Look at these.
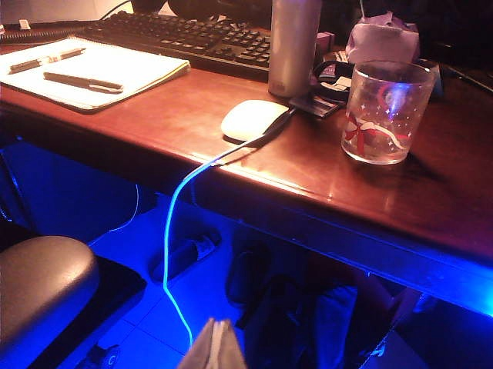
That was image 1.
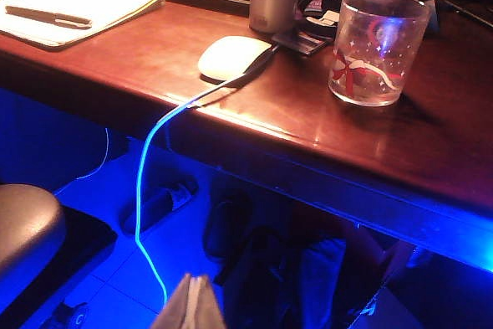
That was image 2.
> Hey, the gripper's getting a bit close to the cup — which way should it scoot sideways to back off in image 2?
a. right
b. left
b. left
